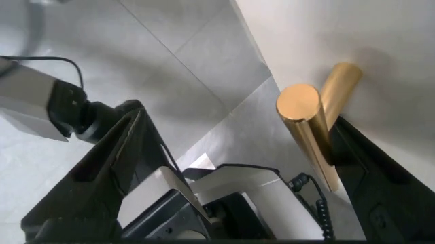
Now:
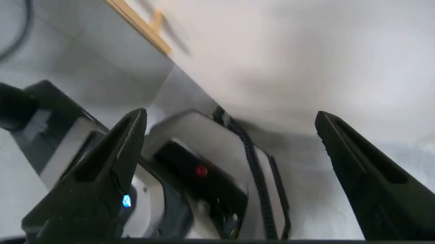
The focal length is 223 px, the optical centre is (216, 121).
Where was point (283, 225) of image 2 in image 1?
out of view
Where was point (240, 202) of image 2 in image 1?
out of view
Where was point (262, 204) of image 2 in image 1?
out of view
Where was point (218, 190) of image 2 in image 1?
out of view
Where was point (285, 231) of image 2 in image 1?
out of view
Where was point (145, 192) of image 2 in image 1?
out of view
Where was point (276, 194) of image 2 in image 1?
out of view
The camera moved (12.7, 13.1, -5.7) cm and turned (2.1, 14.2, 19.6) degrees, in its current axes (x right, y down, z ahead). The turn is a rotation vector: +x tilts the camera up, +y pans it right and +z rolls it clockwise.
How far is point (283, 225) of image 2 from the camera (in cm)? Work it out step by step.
In image 1: out of view, so can't triangulate
Depth by eye ≈ 53.5 cm
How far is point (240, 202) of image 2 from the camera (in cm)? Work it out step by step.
In image 1: out of view, so can't triangulate
Depth by eye ≈ 55.3 cm
